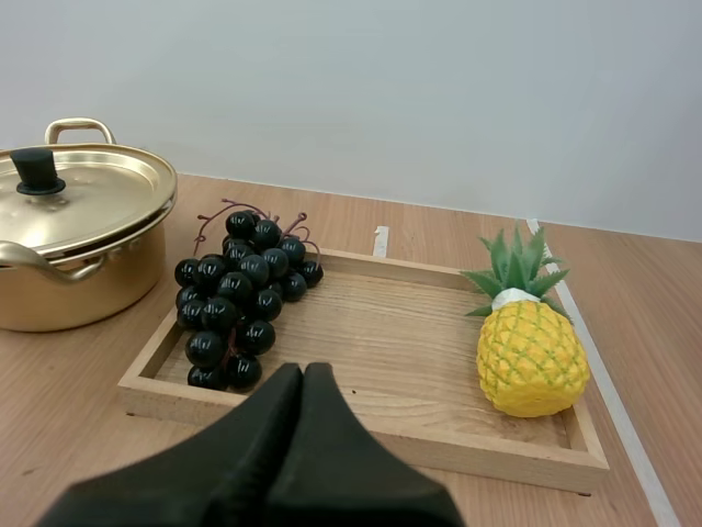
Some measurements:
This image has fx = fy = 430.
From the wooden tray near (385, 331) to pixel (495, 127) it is 0.252 meters.
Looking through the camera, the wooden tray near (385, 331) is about 0.302 meters away.
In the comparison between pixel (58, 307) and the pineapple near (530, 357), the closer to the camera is the pineapple near (530, 357).
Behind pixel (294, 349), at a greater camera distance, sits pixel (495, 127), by 0.144 meters.
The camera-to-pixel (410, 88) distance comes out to 0.412 meters.
